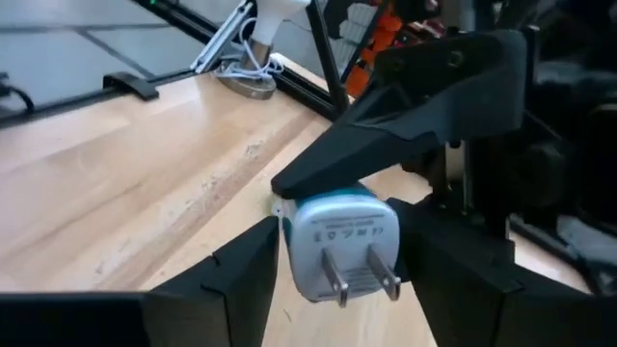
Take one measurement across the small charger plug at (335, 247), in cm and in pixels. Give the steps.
Physical size ≈ 3.3 cm
Edge pixels: (289, 254), (398, 240)
Size in pixels = sqrt((398 - 289)^2 + (254 - 240)^2) = 110 px
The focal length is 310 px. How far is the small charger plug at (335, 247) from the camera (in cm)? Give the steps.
Depth = focal length * physical size / size in pixels = 310 * 3.3 / 110 = 9.3 cm
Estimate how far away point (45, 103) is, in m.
0.302
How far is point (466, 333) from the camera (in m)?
0.069
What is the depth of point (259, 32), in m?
0.475
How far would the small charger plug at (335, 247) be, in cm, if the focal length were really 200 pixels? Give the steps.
Depth = focal length * physical size / size in pixels = 200 * 3.3 / 110 = 6.0 cm
